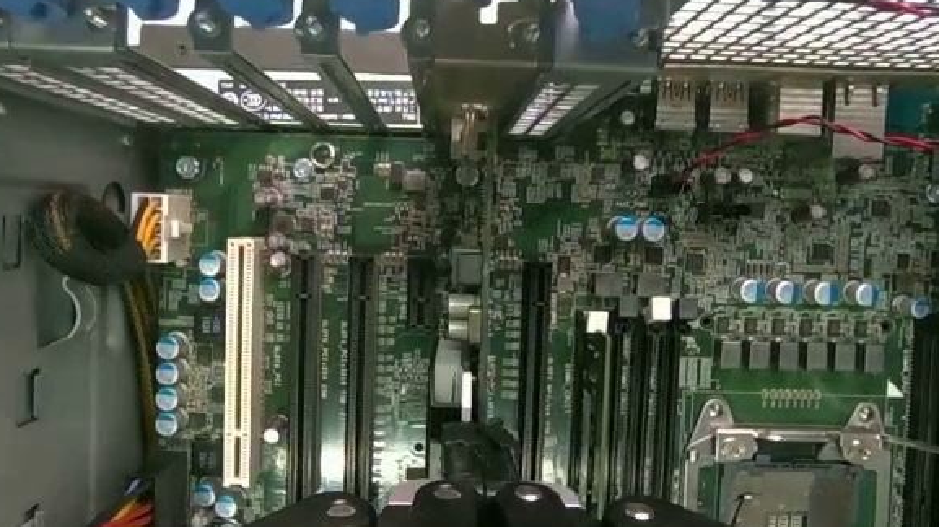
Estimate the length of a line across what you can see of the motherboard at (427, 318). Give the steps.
Real size ≈ 27.4 cm
Opposite edges: (161, 302), (913, 349)
Size in the image = sqrt((913 - 161)^2 + (349 - 302)^2) = 753 px
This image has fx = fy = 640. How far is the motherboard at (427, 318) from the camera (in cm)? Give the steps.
Depth = focal length * real size / size in the image = 640 * 27.4 / 753 = 23.3 cm
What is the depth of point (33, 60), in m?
0.130
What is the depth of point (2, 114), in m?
0.158
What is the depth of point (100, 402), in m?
0.207
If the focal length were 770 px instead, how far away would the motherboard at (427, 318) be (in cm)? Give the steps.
Depth = focal length * real size / size in the image = 770 * 27.4 / 753 = 28.0 cm
